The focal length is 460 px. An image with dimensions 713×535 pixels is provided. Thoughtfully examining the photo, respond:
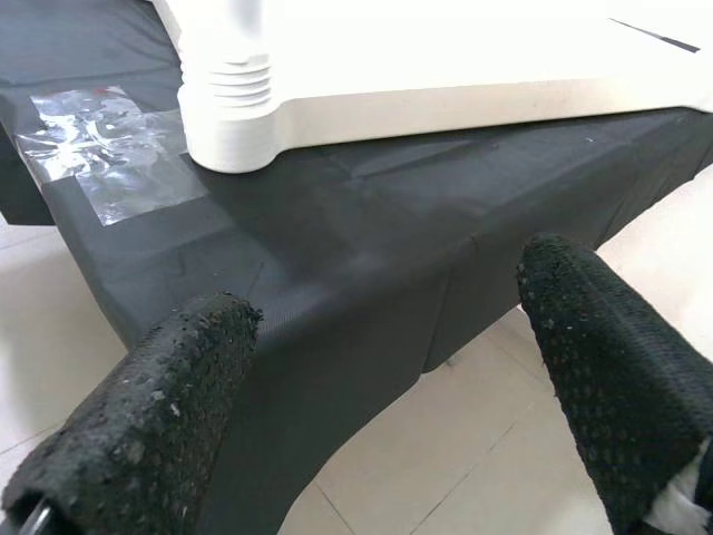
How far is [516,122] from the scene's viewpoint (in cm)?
36.8

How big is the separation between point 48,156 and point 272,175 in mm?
124

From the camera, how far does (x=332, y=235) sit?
24.4cm

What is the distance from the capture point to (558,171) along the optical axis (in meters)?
0.338

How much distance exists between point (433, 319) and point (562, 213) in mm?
137

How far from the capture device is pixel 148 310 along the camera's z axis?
0.633 feet

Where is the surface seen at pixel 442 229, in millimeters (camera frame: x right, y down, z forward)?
(47, -22, 265)

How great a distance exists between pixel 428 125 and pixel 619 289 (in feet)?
0.893

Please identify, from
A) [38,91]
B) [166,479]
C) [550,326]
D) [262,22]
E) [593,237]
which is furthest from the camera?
[593,237]

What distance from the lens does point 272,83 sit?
0.805 feet

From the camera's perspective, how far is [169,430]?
0.207ft

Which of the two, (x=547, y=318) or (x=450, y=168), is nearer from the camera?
(x=547, y=318)

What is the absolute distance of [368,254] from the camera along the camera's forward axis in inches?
9.42

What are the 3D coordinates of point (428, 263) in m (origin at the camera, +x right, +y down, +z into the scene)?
(0.036, -0.001, 0.249)

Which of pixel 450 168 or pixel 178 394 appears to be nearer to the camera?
pixel 178 394

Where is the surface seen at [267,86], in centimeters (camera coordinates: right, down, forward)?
(-5.1, -9.6, 24.2)

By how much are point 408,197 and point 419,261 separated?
0.168 ft

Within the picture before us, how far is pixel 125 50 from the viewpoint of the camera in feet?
1.192

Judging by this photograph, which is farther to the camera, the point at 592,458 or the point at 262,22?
the point at 262,22

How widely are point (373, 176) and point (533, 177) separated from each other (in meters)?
0.120

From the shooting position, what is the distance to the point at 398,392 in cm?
29.3

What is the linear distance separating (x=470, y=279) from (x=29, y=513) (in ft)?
0.833

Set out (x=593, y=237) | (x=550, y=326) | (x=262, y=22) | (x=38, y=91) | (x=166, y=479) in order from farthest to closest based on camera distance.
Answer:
(x=593, y=237)
(x=38, y=91)
(x=262, y=22)
(x=550, y=326)
(x=166, y=479)
